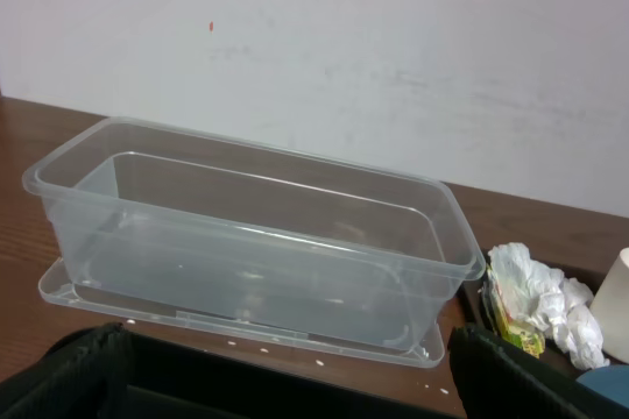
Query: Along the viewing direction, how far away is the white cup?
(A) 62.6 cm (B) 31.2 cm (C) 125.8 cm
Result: B
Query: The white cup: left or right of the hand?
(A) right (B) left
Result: A
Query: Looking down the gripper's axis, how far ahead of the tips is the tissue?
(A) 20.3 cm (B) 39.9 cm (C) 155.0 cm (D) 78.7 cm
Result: A
